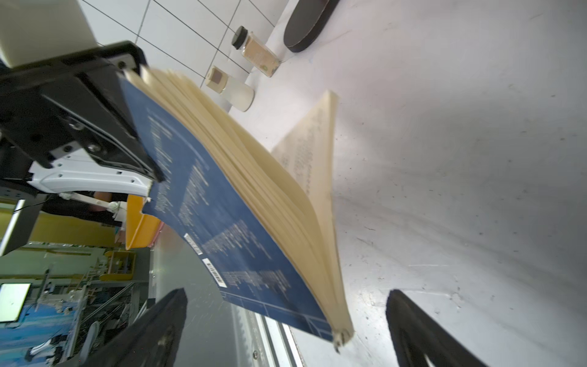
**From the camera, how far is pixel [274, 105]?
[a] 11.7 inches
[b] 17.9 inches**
[b] 17.9 inches

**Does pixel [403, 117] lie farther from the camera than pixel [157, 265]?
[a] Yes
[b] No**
[b] No

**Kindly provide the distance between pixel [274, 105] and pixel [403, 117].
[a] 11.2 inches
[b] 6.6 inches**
[a] 11.2 inches

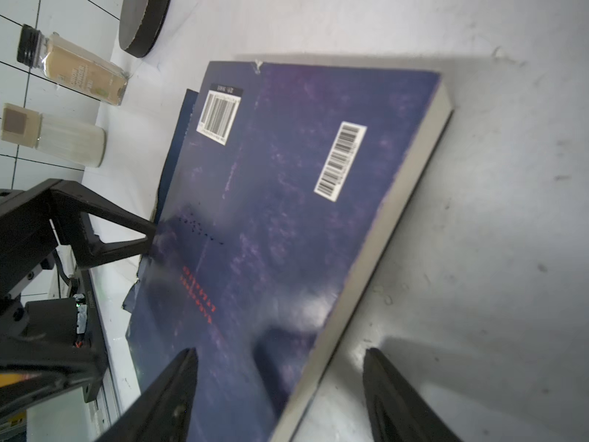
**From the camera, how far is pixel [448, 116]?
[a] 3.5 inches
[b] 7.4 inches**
[a] 3.5 inches

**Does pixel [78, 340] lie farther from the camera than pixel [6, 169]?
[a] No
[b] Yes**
[a] No

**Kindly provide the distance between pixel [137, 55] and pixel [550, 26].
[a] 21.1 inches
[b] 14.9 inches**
[b] 14.9 inches

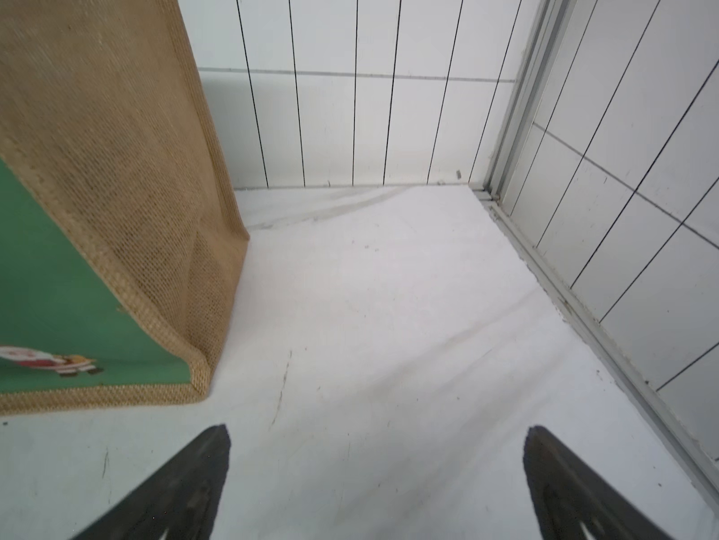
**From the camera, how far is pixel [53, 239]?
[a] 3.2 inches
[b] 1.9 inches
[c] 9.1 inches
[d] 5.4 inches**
[d] 5.4 inches

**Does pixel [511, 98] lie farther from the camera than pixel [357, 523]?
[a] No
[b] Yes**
[b] Yes

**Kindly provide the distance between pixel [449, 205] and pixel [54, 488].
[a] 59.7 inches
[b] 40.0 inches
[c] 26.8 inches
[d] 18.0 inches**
[d] 18.0 inches

